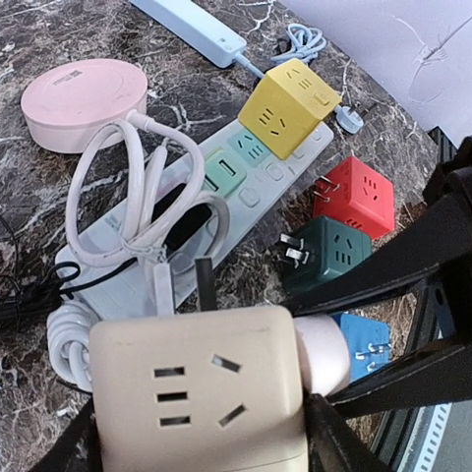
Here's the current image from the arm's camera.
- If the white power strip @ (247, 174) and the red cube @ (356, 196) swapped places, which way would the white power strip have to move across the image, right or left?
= right
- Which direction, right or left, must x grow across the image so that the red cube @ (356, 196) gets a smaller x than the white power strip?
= left
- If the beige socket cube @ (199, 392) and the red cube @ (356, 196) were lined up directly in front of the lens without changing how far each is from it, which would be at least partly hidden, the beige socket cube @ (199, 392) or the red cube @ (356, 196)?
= the red cube
